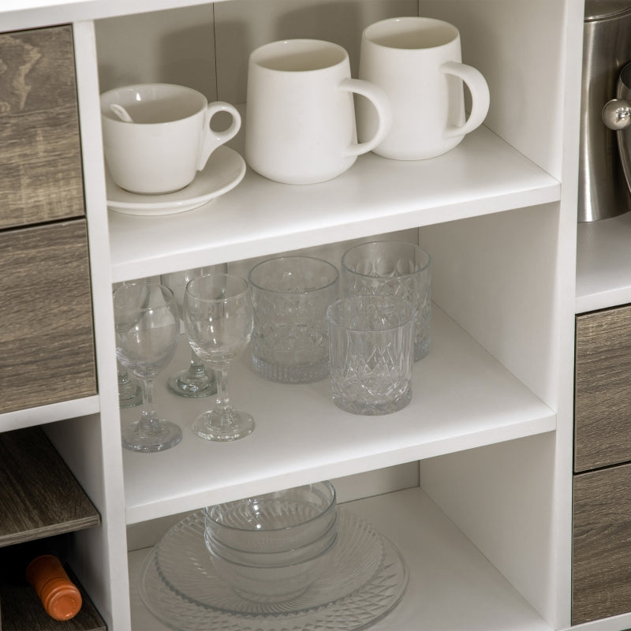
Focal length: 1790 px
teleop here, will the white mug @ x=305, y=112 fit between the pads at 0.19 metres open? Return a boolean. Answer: True
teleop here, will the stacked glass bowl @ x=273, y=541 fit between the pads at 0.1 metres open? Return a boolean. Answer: False
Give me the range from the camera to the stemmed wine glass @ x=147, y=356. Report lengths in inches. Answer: 61.9 inches.
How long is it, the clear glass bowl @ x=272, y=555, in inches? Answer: 4.7 inches.
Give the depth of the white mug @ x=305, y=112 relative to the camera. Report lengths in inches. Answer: 59.4 inches.
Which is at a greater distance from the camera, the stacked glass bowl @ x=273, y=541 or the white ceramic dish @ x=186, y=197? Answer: The stacked glass bowl.
